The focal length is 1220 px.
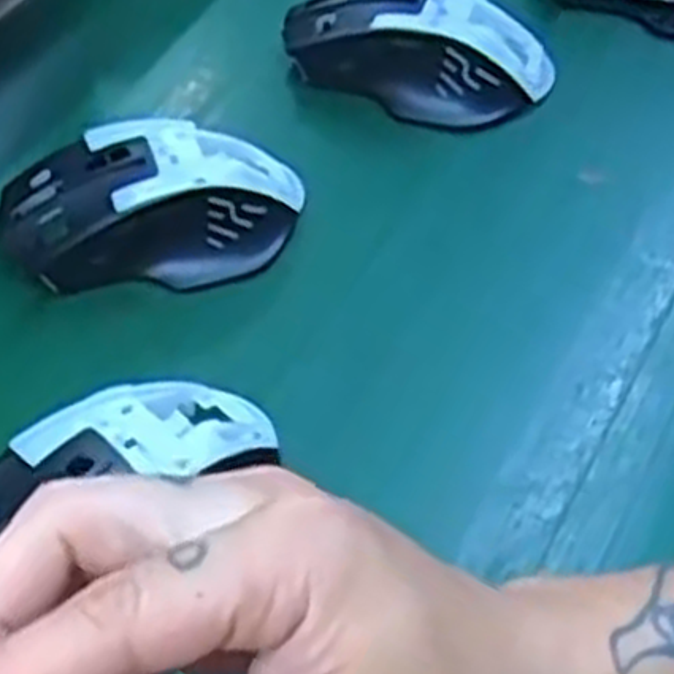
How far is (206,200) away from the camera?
44.9 cm

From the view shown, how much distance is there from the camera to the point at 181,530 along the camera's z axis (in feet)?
0.811

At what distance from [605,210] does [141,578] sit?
1.073ft

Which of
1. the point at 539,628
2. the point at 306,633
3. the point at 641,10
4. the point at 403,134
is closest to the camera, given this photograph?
the point at 306,633

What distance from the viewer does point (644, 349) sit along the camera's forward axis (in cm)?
44.4

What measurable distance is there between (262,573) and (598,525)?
0.629ft

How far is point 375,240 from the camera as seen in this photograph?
490 millimetres

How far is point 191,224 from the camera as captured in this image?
0.452m

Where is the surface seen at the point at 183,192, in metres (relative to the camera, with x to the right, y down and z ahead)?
(-0.055, -0.051, 0.445)

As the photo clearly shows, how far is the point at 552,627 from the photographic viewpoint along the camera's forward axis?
0.266 m

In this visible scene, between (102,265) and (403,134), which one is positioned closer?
(102,265)

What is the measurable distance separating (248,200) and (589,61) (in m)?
0.190

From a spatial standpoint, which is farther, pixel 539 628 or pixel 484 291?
pixel 484 291

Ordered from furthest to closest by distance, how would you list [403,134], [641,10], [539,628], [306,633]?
[641,10]
[403,134]
[539,628]
[306,633]

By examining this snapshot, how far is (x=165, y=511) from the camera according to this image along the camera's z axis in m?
0.249

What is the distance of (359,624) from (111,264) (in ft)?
0.814

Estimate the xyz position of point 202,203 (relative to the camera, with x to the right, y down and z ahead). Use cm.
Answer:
(-4.9, -4.8, 45.0)

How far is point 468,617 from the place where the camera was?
0.245 meters

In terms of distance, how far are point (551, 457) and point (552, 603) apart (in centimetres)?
13.8

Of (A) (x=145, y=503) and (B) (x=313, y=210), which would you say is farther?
(B) (x=313, y=210)

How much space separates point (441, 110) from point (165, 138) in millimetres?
124

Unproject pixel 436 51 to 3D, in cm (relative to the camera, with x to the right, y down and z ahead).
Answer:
(4.1, -11.7, 51.9)

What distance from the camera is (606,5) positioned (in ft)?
1.923
